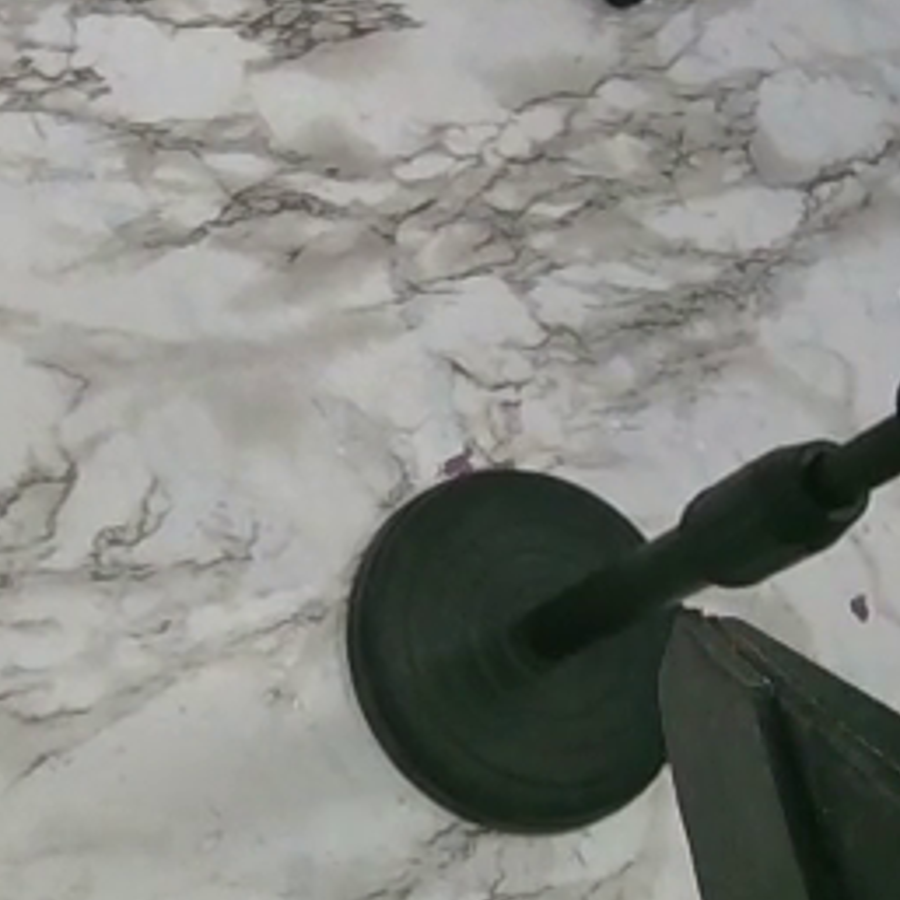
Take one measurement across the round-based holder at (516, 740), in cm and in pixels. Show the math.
Physical span ≈ 10.7 cm
Opposite edges: (499, 827), (516, 470)
Span in the image = √((516 - 499)² + (827 - 470)²) = 357 px
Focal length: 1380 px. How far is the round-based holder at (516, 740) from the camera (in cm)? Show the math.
Distance from the camera = focal length × physical span / span in the image = 1380 × 10.7 / 357 = 41.4 cm
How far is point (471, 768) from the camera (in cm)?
38.7
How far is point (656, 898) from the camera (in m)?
0.406
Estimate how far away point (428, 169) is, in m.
0.471
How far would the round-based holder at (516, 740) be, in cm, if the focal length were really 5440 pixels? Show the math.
Distance from the camera = focal length × physical span / span in the image = 5440 × 10.7 / 357 = 163.0 cm
